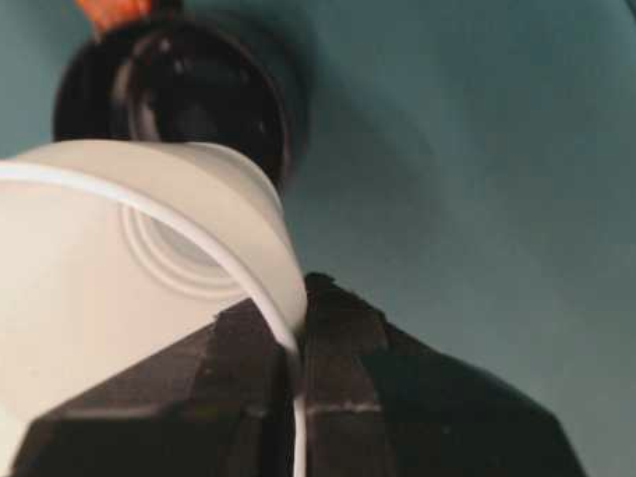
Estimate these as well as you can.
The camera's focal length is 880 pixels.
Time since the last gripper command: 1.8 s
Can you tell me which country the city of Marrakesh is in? Morocco
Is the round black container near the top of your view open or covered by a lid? It is open, with no lid on it.
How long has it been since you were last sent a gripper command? It has been 1.8 seconds since the last gripper command.
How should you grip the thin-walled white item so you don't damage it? Grip it gently, using only light pressure so its thin wall doesn't get crushed.
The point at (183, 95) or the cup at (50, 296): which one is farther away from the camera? point at (183, 95)
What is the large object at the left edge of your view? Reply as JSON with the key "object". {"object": "white cup"}
